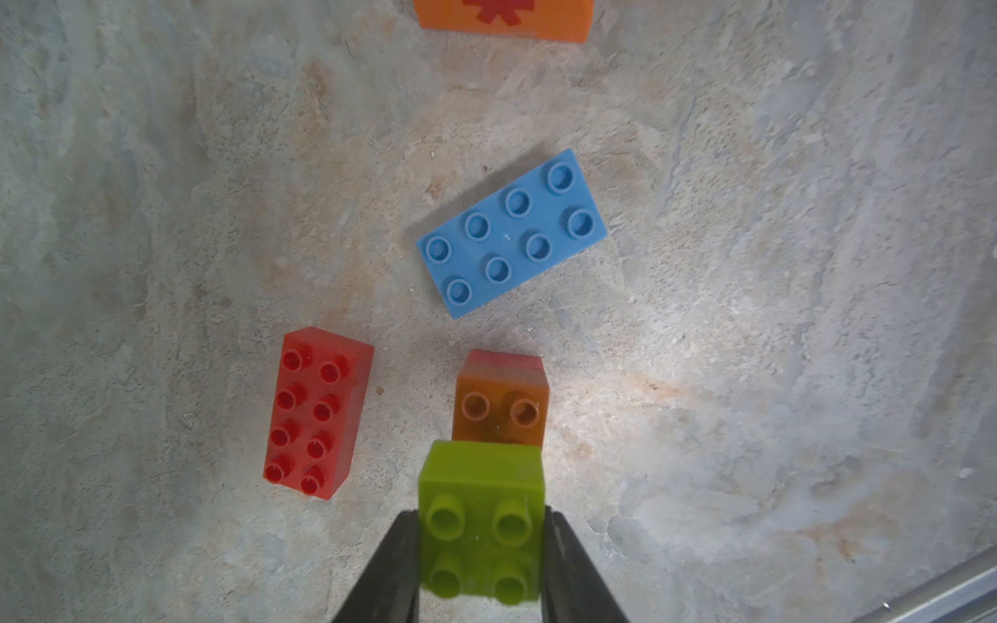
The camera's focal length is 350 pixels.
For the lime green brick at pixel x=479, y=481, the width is 0.029 m.
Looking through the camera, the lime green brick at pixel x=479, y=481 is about 0.084 m away.
